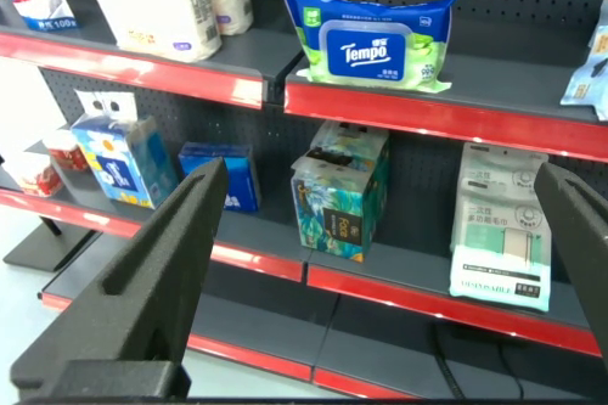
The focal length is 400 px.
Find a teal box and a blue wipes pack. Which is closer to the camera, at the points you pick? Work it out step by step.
Teal box: pixel (120, 144), depth ≈ 75.4 cm
Blue wipes pack: pixel (372, 44), depth ≈ 47.2 cm
Compare the depths: 47.2 < 75.4
Closer to the camera: blue wipes pack
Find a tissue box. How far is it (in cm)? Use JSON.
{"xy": [197, 153], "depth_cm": 77.1}
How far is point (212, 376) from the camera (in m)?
1.033
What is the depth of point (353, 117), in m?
0.518
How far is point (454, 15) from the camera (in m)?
0.688
